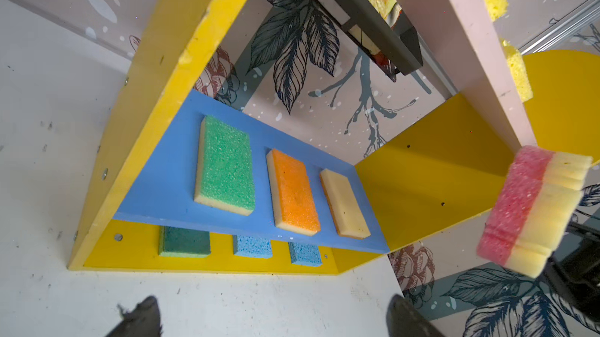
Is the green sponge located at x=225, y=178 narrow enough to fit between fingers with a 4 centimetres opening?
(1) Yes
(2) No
(2) No
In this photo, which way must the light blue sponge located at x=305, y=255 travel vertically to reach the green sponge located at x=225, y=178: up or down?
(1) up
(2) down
(1) up
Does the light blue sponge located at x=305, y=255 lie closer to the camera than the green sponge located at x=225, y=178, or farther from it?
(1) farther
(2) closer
(1) farther
